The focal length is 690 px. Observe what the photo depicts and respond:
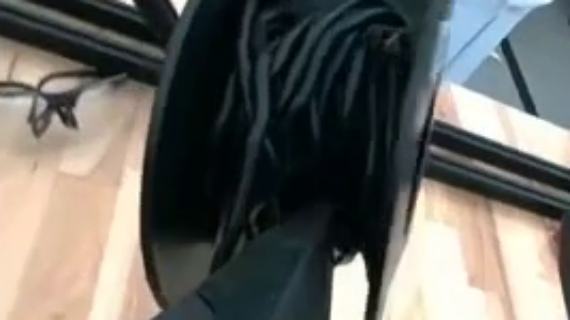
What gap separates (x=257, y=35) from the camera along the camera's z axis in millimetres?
119

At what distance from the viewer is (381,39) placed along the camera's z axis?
0.383 ft

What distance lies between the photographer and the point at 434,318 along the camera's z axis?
22.28 inches

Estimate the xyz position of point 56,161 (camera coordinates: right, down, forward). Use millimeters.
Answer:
(-158, 0, 515)

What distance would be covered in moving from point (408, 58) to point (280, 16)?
25 mm

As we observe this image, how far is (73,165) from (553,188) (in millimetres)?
515

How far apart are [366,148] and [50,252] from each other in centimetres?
39.3

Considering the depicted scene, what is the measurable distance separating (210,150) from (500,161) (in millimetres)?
673

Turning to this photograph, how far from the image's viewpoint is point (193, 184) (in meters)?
0.115

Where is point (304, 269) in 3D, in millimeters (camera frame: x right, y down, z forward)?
(3, 13, 84)

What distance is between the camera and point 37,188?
1.621 feet

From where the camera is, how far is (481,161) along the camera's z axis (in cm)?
73.3

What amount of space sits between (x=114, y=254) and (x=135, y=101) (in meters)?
0.151

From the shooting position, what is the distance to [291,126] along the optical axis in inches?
4.44

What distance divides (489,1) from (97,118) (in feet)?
4.526

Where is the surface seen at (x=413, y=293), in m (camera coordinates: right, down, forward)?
(0.108, 0.111, 0.575)

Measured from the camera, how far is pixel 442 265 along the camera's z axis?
2.013ft

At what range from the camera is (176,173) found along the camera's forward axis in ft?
0.367
